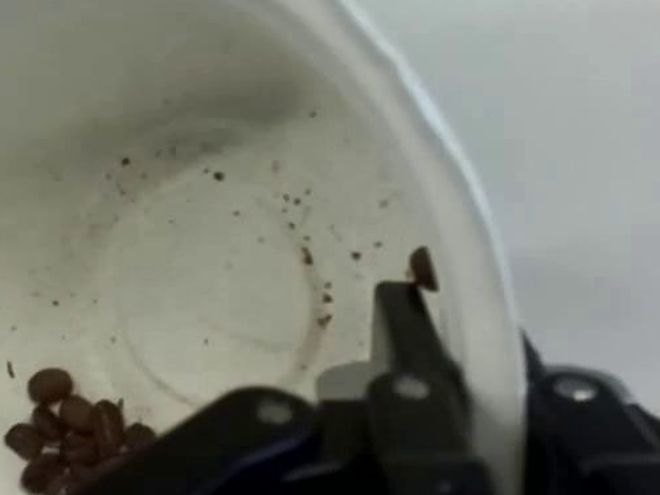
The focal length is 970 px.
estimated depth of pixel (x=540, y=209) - 25 cm
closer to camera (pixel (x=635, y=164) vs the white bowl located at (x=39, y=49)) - The white bowl located at (x=39, y=49)
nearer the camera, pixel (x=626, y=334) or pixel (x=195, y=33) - Pixel (x=195, y=33)
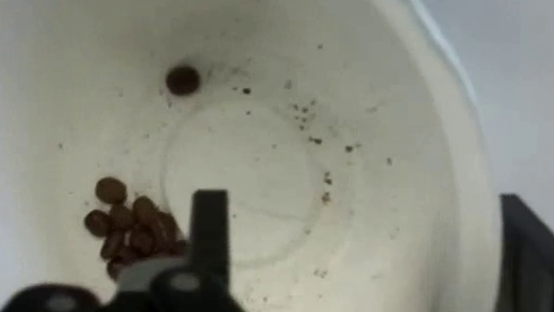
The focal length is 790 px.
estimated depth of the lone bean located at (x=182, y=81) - 20 cm
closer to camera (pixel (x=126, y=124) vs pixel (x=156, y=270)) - Pixel (x=156, y=270)
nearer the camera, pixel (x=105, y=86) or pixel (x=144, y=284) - Pixel (x=144, y=284)
